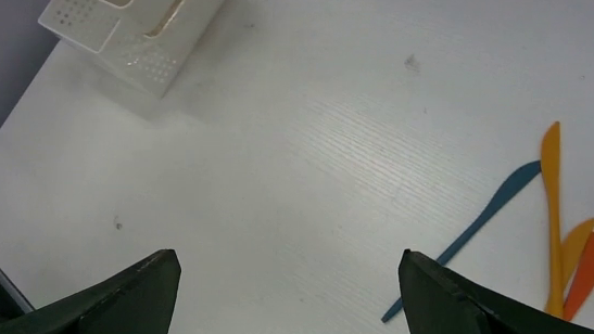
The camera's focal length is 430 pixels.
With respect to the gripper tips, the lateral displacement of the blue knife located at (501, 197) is 17.4 cm to the right.
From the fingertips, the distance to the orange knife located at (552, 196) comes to 27.8 cm.
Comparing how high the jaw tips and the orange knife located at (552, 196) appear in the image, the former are lower.
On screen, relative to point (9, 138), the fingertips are lower.
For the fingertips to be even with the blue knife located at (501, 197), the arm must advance 14.8 cm.
